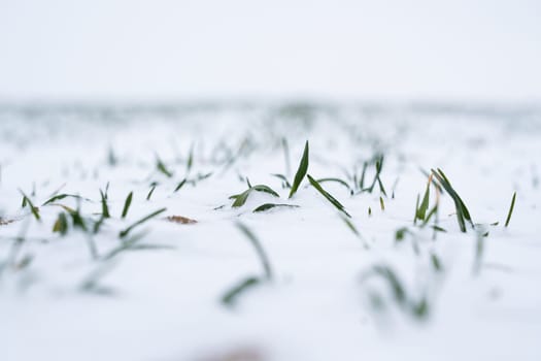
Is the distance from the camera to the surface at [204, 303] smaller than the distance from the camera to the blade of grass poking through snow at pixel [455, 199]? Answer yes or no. Yes
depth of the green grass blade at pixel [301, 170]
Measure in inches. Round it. I'd say 18 inches.
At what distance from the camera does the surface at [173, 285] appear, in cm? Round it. Around 31 centimetres.
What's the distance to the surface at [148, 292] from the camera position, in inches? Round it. Estimated at 12 inches.
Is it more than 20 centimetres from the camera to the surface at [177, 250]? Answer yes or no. Yes
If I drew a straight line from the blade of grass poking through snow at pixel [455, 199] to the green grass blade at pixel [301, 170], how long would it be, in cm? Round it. That's roughly 12 centimetres.
